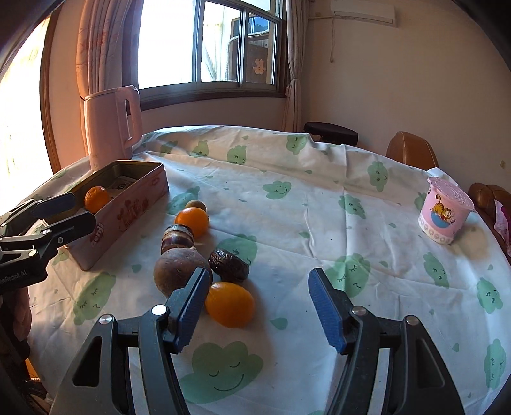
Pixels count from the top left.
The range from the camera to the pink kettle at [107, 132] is 35 centimetres.
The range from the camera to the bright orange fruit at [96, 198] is 23 centimetres.
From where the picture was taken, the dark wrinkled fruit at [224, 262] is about 16 centimetres away.
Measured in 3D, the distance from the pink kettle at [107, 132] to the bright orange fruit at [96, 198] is 25 centimetres.
